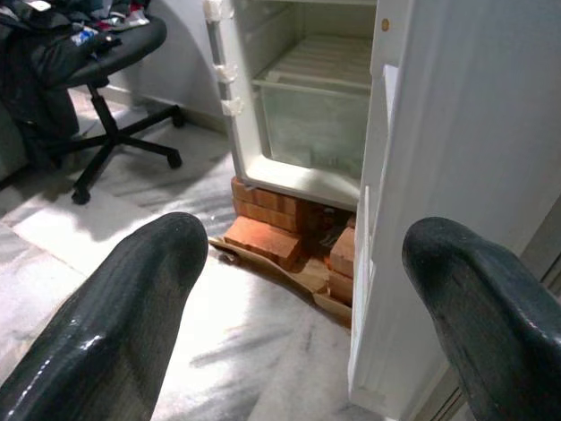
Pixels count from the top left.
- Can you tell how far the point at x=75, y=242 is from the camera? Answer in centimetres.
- 112.4 centimetres
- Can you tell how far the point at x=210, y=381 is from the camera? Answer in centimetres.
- 80.1 centimetres
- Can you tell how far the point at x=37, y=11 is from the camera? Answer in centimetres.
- 92.2 centimetres
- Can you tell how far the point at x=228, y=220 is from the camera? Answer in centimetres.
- 112.8 centimetres
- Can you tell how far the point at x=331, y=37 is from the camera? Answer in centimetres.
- 89.6 centimetres
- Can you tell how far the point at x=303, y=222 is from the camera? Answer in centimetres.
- 98.1 centimetres
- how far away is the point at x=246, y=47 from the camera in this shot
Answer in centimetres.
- 77.0 centimetres
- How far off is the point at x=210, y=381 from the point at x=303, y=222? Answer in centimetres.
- 44.4 centimetres
